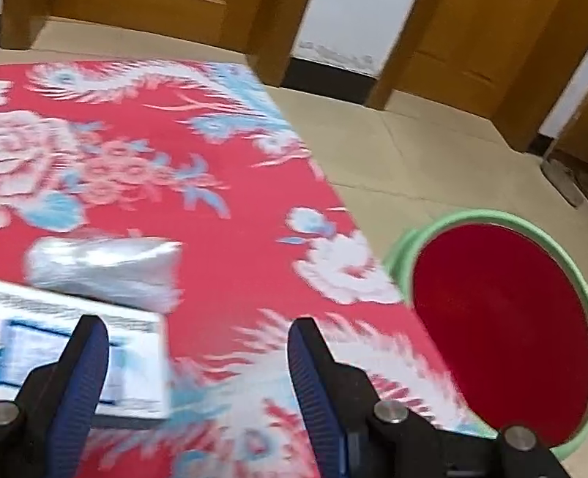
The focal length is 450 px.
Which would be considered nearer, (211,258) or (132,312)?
(132,312)

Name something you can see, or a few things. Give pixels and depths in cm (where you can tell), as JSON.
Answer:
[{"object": "crumpled clear plastic bag", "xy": [107, 266]}, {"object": "table", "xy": [136, 137], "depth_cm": 28.7}]

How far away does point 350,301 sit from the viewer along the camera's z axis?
0.260 meters

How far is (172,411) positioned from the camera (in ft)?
0.598

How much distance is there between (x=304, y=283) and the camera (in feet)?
0.843

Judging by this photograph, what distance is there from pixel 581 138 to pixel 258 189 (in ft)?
7.808

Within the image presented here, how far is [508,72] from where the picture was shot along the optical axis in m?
1.910

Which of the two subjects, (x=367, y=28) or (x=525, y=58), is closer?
(x=367, y=28)

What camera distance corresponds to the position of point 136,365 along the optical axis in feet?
0.548

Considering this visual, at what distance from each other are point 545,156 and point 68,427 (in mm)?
2458

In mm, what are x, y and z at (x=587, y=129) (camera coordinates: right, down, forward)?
(1585, -527, 1964)

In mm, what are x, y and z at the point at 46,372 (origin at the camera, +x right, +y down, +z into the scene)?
(-52, 30, 84)

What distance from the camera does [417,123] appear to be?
175.0cm

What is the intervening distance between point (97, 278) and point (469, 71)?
2.069 m

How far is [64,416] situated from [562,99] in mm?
2320

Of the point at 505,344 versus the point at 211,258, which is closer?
the point at 211,258

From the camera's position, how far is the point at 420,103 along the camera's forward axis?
6.208 feet

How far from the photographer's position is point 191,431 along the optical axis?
180 millimetres
